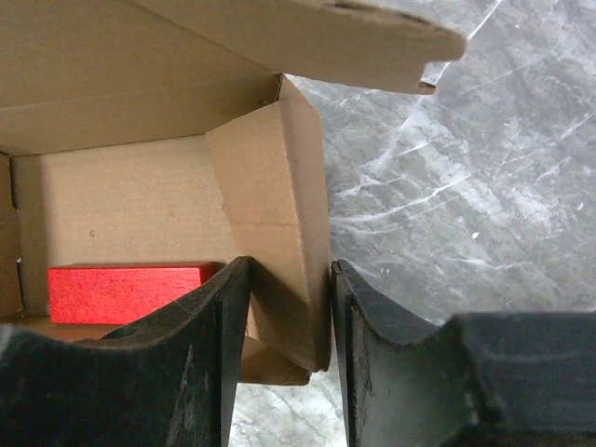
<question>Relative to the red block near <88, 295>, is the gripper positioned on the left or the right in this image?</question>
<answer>Right</answer>
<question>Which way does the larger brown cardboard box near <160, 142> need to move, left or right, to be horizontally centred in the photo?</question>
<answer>Right</answer>
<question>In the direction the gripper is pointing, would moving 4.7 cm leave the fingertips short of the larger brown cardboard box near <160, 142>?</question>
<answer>Yes</answer>
